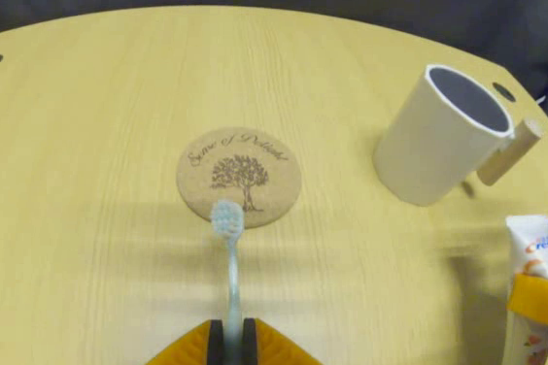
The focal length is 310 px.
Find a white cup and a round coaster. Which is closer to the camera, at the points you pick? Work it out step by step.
White cup: at (451, 127), depth: about 15.5 cm
Round coaster: at (235, 166), depth: about 23.2 cm
Comparison: 15.5 < 23.2
Closer to the camera: white cup
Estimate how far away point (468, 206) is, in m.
0.23
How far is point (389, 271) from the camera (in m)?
0.19
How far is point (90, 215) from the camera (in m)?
0.21
